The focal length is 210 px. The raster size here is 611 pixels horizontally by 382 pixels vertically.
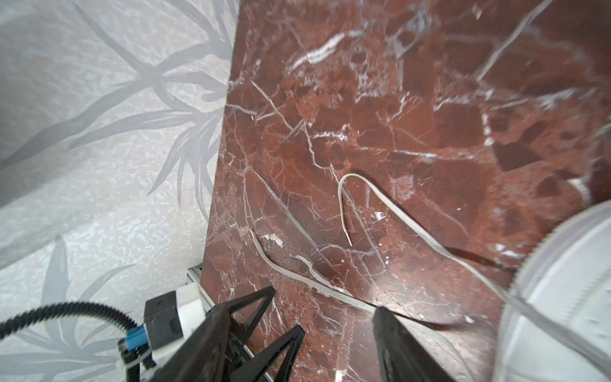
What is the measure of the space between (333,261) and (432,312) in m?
0.123

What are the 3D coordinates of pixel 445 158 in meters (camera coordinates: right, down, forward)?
(0.149, -0.032, 0.217)

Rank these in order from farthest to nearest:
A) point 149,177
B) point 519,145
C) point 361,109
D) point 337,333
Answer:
point 149,177
point 337,333
point 361,109
point 519,145

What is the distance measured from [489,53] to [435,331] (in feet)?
0.844

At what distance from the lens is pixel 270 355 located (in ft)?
0.676

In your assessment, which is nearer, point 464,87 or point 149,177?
point 464,87

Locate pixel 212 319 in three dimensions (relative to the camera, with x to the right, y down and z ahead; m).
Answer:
(-0.033, 0.046, 0.083)

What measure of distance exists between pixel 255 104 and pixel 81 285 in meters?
0.486

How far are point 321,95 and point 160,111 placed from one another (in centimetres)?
33.6

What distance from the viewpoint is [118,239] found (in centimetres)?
45.6

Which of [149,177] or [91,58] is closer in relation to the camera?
[91,58]

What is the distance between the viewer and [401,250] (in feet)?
0.807

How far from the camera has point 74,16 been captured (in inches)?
12.55

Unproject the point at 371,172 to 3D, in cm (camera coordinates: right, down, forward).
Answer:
(9.0, -2.2, 26.5)

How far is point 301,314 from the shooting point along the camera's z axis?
344mm

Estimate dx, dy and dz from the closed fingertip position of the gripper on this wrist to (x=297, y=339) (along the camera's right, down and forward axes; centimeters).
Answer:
(0.1, 9.5, 13.2)

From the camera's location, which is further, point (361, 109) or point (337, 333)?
point (337, 333)

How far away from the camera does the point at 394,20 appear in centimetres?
24.2

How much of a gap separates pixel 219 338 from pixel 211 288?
0.506 metres

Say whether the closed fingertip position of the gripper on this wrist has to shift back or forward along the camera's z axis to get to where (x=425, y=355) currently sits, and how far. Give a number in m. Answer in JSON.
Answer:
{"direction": "back", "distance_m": 0.029}

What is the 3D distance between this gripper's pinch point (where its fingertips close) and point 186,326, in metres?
0.144

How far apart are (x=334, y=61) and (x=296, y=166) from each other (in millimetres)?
146

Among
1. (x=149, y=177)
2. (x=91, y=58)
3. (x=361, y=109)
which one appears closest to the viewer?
(x=361, y=109)

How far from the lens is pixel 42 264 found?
38.2cm

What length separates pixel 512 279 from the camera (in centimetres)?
18.9

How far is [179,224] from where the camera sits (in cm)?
54.2

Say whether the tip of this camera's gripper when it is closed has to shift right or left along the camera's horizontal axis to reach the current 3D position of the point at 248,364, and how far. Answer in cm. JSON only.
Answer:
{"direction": "left", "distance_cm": 4.5}
